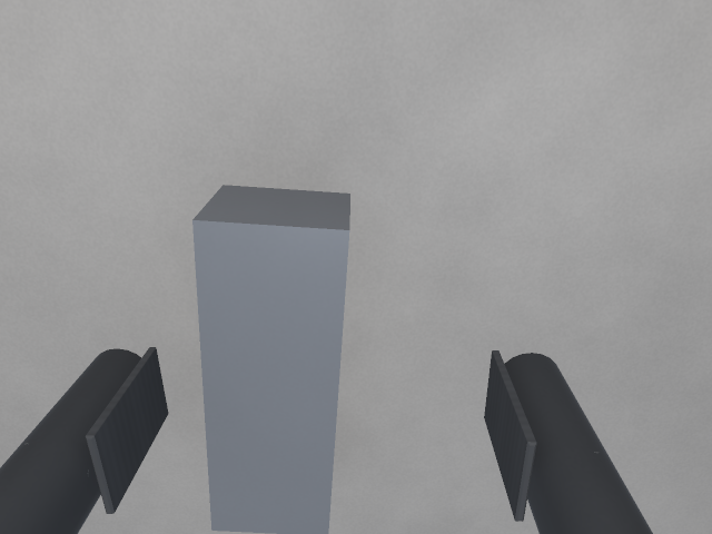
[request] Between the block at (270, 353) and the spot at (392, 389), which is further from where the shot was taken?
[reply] spot at (392, 389)
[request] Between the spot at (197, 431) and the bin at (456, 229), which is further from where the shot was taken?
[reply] spot at (197, 431)
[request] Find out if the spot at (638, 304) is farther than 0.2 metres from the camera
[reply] nope
